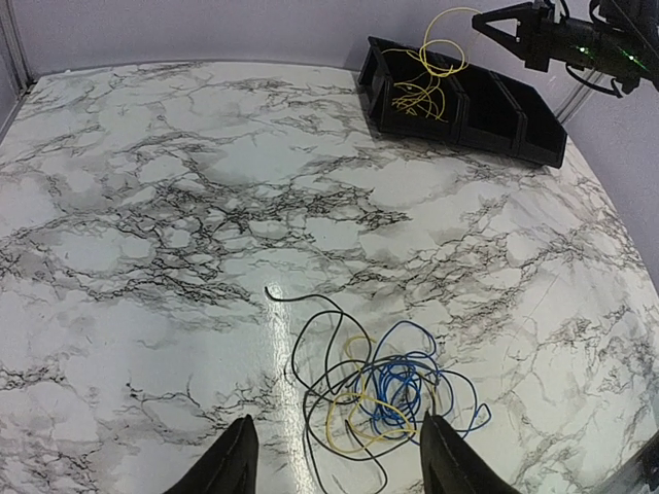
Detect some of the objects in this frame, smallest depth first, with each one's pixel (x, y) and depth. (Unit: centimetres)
- black cable: [346, 376], 28.9 cm
- blue cable: [399, 382], 29.7 cm
- black plastic bin: [488, 110], 52.8 cm

